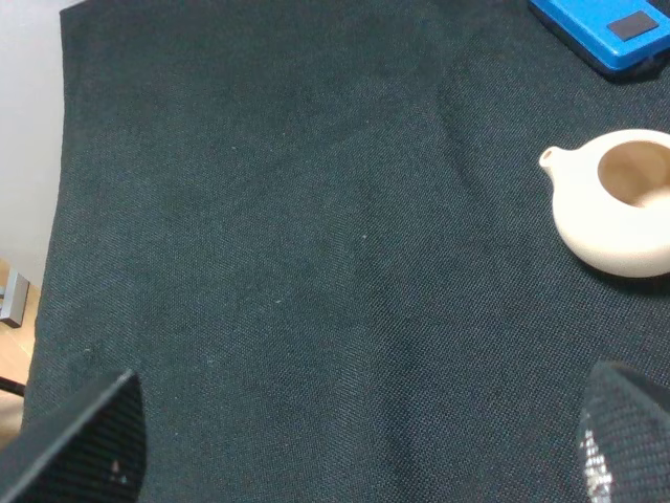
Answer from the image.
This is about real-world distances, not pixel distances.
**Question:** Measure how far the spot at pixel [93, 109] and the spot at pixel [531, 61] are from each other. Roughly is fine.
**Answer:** About 0.34 metres.

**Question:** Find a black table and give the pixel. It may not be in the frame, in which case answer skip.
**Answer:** [261, 210]

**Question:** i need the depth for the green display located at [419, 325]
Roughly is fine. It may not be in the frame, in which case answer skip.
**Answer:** skip

